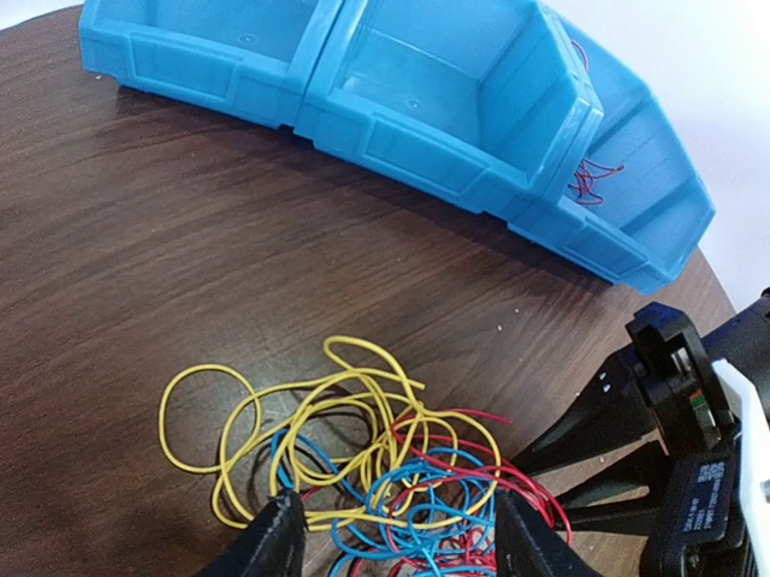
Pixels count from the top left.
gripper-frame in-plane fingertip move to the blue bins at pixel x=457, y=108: 5.3 centimeters right; 10.7 centimeters up
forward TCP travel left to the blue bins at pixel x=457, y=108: 31.8 centimeters
